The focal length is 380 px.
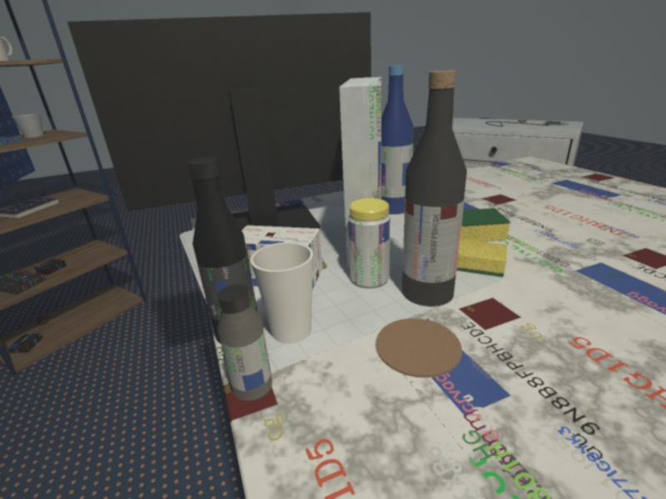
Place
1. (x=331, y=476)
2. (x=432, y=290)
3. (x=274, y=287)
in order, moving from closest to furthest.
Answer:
1. (x=331, y=476)
2. (x=274, y=287)
3. (x=432, y=290)

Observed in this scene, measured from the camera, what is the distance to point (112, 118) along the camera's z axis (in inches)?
26.11

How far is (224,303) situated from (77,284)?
2.100 meters

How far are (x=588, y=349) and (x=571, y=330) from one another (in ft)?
0.115

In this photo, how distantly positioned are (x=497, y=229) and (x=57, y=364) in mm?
1647

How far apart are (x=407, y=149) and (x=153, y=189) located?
51.4cm

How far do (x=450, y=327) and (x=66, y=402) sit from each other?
4.599 feet

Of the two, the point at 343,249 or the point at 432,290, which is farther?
the point at 343,249

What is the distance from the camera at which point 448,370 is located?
1.393 feet

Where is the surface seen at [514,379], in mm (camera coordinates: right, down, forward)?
(197, 141, 412)

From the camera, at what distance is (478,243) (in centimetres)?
63.5

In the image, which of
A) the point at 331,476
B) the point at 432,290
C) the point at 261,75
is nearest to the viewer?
the point at 331,476

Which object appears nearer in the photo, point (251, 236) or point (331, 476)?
point (331, 476)

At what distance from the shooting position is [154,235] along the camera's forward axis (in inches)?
100.64

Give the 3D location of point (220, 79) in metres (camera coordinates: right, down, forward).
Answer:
(-0.204, -0.308, 0.688)

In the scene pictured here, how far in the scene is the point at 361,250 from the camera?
1.830ft

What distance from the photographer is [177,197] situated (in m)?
0.751

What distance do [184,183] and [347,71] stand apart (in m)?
0.389

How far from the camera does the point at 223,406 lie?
1.250 m

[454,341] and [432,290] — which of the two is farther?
[432,290]

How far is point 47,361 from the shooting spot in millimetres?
1494

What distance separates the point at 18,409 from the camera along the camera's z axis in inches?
50.59

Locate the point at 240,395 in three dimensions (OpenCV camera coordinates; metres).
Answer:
(-0.099, 0.156, 0.404)
